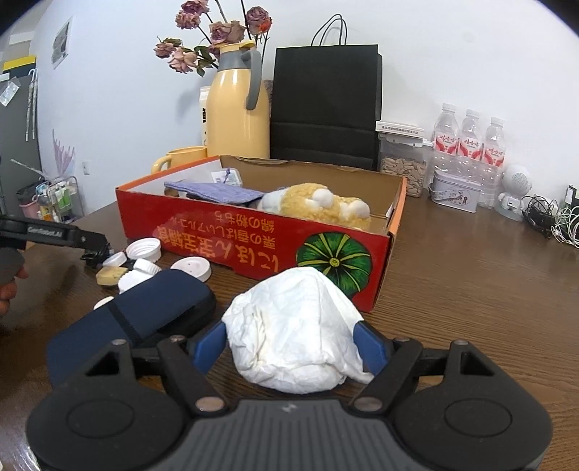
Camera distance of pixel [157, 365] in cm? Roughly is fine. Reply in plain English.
The distance from the camera to pixel [157, 365] is 8cm.
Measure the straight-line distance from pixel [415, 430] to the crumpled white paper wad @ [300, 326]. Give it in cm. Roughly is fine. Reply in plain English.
The segment joining pixel [415, 430] and the crumpled white paper wad @ [300, 326] has a length of 8cm.
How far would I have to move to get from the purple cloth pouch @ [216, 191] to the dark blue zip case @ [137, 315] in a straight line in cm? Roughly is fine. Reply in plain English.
Going straight from the purple cloth pouch @ [216, 191] to the dark blue zip case @ [137, 315] covers 16cm.
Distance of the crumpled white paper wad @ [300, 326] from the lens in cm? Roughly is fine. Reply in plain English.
Measured from the camera, the crumpled white paper wad @ [300, 326] is 12cm away.
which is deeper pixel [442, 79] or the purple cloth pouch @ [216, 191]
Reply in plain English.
Comparing how far pixel [442, 79] and the purple cloth pouch @ [216, 191] are from the camera, the farther is pixel [442, 79].
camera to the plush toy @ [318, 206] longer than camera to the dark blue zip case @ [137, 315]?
yes
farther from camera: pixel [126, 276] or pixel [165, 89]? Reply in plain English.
Given pixel [126, 276] and pixel [165, 89], the farther one from the lens is pixel [165, 89].
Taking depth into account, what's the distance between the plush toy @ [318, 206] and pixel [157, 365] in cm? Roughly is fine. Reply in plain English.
The Euclidean distance from the plush toy @ [318, 206] to pixel [157, 365] measures 20cm.
